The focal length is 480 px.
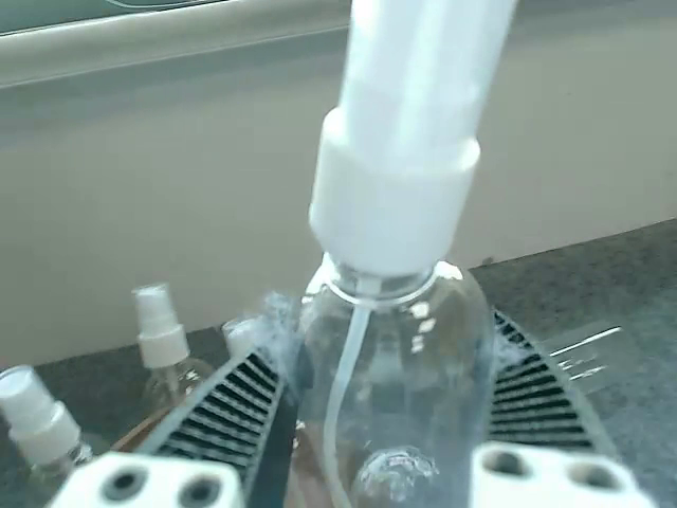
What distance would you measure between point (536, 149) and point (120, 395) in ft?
1.44

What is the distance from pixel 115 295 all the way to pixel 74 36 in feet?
0.68

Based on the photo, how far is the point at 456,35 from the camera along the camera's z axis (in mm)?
66

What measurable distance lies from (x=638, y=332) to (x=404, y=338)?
0.37 meters

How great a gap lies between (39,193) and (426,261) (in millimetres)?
379

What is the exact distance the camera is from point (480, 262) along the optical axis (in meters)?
0.48

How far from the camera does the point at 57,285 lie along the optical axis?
404 millimetres

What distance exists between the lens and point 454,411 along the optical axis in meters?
0.10

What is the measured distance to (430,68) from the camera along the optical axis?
0.07 meters

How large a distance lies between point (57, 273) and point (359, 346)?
39.1 cm

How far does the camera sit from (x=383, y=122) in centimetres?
7.3

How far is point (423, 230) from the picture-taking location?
8.1 centimetres

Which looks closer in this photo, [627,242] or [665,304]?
[665,304]

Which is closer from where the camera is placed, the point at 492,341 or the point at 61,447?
the point at 492,341

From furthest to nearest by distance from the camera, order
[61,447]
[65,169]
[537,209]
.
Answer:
[537,209] → [65,169] → [61,447]

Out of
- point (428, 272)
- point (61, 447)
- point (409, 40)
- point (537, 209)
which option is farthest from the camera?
point (537, 209)

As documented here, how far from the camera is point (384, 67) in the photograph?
69 millimetres

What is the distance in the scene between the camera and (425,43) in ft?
0.22

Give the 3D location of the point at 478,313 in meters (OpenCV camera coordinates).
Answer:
(0.030, 0.013, 0.101)

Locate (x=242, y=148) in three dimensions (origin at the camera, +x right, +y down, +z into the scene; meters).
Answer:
(-0.078, -0.083, 0.387)

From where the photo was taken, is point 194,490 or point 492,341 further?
point 492,341

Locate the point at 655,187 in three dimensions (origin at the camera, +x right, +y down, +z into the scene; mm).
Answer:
(325, -65, 491)

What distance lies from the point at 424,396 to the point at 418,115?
0.05m
